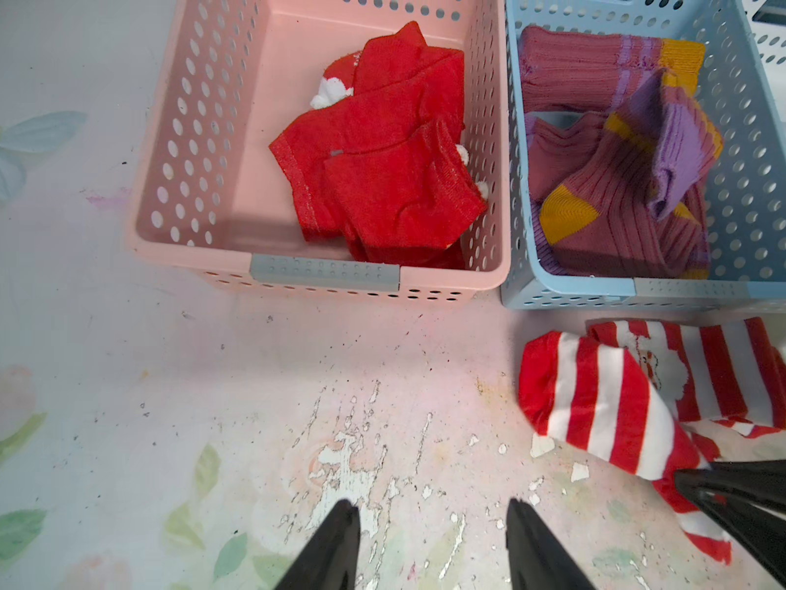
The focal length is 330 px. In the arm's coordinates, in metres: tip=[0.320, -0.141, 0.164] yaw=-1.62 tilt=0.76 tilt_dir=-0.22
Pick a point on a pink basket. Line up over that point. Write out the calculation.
Pink basket: pixel (324, 271)
Where the gripper would land: (400, 449)
Gap right in the picture ≈ -0.050 m
Gap up in the picture ≈ 0.094 m
Picture right, in the arm's axes = (cos(yaw), sin(yaw)) = (cos(-1.62), sin(-1.62)) = (-0.049, -0.999)
Picture up, in the arm's axes = (-sin(yaw), cos(yaw)) = (0.999, -0.049)
Move = gap right · picture right + gap up · picture up = -0.050 · (-0.049, -0.999) + 0.094 · (0.999, -0.049) = (0.096, 0.045) m
Goal = tip + move = (0.320, -0.141) + (0.096, 0.045) = (0.416, -0.096) m
Distance to move = √(0.096² + 0.045²) = 0.106 m
Already lined up (within 0.02 m)? 0.106 ≥ 0.02, so no
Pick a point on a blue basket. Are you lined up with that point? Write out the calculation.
Blue basket: pixel (686, 293)
Where the gripper would land: (400, 449)
Gap right in the picture ≈ 0.169 m
Gap up in the picture ≈ 0.089 m
Picture right, in the arm's axes = (cos(yaw), sin(yaw)) = (cos(-1.62), sin(-1.62)) = (-0.049, -0.999)
Picture up, in the arm's axes = (-sin(yaw), cos(yaw)) = (0.999, -0.049)
Move = gap right · picture right + gap up · picture up = 0.169 · (-0.049, -0.999) + 0.089 · (0.999, -0.049) = (0.081, -0.173) m
Goal = tip + move = (0.320, -0.141) + (0.081, -0.173) = (0.401, -0.314) m
Distance to move = √(0.081² + (-0.173)²) = 0.191 m
Lined up (within 0.02 m)? 0.191 ≥ 0.02, so no
